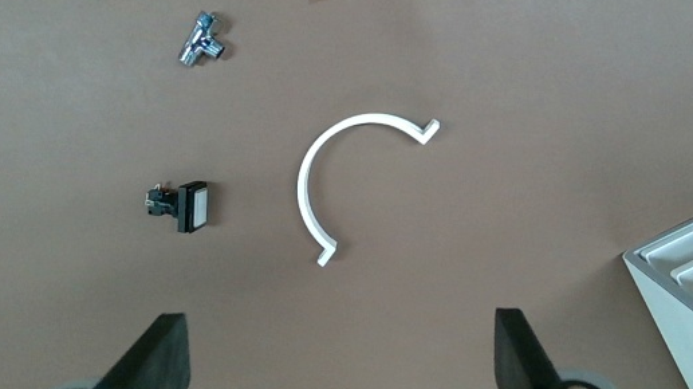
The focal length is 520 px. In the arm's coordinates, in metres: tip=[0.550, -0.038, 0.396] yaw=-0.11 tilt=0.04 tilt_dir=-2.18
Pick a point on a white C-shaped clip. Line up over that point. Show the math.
White C-shaped clip: pixel (418, 133)
Going straight down, the gripper lands at: (374, 137)
Error right in the image ≈ 0.048 m
Error up in the image ≈ 0.006 m
Image right, in the arm's axes = (cos(yaw), sin(yaw)) = (cos(-0.11), sin(-0.11)) = (0.994, -0.110)
Image up, in the arm's axes = (-sin(yaw), cos(yaw)) = (0.110, 0.994)
Move = error right × image right + error up × image up = 0.048 × (0.994, -0.110) + 0.006 × (0.110, 0.994) = (0.048, 0.001) m
Goal = tip + move = (0.550, -0.038) + (0.048, 0.001) = (0.598, -0.037) m
Distance to move = √(0.048² + 0.001²) = 0.048 m
Lined up to begin with (within 0.02 m)? 0.048 ≥ 0.02, so no
